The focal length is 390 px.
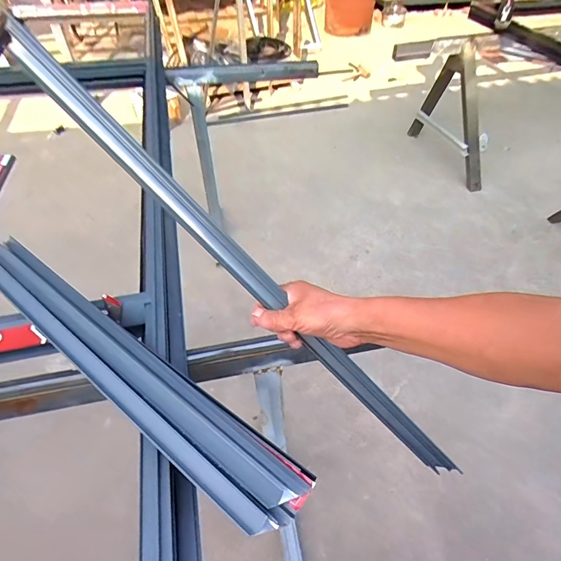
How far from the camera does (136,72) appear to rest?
141.2 cm

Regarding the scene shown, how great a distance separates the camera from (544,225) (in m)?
2.175

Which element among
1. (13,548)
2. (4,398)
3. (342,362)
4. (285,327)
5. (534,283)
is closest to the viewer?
(285,327)

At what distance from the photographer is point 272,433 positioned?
93.2cm

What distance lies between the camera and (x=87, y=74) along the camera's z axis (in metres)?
1.377

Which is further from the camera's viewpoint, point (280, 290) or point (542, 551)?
point (542, 551)

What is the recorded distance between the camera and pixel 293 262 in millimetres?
1952

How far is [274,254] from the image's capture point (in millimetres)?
1878

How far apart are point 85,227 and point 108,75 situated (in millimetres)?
1194

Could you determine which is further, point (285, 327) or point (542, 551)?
point (542, 551)

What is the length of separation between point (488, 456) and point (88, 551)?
1.299 m

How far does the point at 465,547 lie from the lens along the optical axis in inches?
44.26

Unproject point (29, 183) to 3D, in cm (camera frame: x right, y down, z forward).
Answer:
(-136.2, -51.8, 229.2)

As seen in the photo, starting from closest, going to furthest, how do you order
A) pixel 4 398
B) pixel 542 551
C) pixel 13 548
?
pixel 4 398 < pixel 542 551 < pixel 13 548

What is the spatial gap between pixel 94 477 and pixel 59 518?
155 mm

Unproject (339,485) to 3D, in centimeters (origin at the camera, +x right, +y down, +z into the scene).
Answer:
(20.0, 69.4, 127.2)

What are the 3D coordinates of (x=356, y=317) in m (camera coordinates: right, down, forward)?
(0.088, 0.043, 0.445)

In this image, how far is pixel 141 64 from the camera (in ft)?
4.584

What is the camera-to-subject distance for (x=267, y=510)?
419mm

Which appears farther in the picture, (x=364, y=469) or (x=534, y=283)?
(x=534, y=283)

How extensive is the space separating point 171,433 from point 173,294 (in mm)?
314

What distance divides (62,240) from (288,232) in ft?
4.648

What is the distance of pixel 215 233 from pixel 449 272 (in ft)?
5.621
